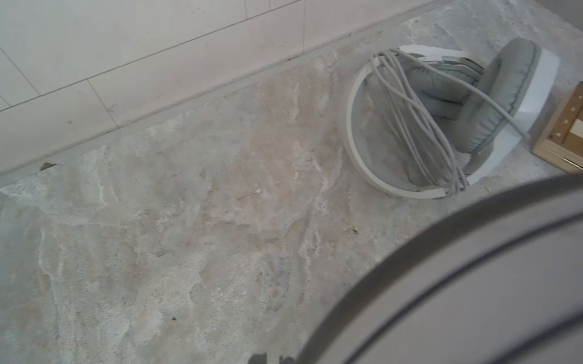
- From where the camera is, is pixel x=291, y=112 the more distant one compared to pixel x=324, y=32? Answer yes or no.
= No
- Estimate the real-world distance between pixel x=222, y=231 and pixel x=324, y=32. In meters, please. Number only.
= 0.375
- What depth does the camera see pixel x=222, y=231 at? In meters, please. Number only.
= 0.367
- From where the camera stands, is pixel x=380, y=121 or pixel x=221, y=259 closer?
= pixel x=221, y=259
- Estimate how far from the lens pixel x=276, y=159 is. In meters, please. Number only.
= 0.420
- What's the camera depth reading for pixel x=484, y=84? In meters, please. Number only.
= 0.356
